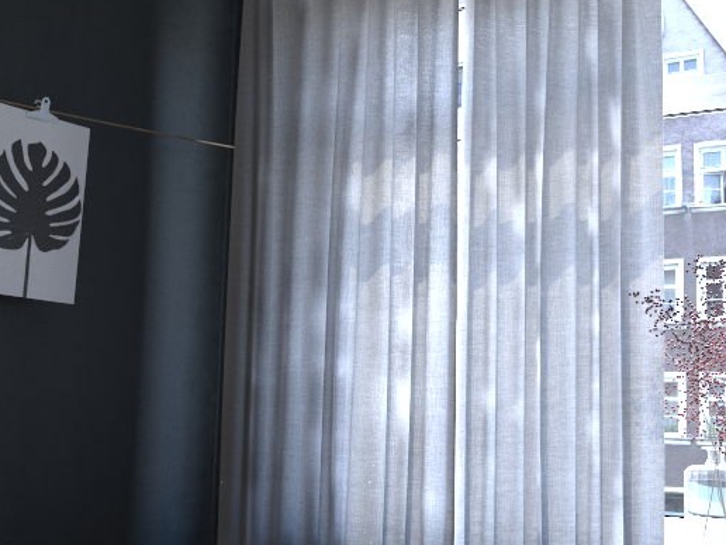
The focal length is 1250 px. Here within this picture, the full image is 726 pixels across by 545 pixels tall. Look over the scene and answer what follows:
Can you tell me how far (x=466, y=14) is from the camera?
3949 millimetres

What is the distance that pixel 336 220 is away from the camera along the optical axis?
4151 mm

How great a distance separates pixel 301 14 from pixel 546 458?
1809 mm

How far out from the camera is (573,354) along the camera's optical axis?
361cm

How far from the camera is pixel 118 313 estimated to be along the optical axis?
4247 mm

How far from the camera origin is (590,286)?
11.7 feet

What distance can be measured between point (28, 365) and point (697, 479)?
2.05 meters

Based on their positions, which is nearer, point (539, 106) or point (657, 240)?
point (657, 240)

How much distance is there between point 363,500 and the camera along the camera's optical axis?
3.99m

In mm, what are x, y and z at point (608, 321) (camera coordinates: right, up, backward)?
(690, -138, -3496)

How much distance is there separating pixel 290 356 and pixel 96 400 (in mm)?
654

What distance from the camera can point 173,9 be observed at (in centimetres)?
451

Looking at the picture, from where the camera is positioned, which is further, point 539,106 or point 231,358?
point 231,358

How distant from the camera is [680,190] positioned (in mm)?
3867

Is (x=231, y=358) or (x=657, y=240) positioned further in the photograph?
(x=231, y=358)

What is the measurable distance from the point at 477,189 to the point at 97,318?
135 cm

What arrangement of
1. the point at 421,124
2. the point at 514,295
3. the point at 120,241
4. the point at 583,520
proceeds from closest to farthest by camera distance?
the point at 583,520 < the point at 514,295 < the point at 421,124 < the point at 120,241

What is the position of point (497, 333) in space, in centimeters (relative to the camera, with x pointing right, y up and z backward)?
(40, -18, -372)

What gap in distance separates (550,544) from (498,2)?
5.34 feet

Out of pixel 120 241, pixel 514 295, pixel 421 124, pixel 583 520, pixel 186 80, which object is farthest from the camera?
pixel 186 80

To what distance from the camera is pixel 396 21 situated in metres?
4.11

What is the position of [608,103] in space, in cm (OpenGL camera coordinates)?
(71, 49, -357)

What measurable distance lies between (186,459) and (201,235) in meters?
0.81
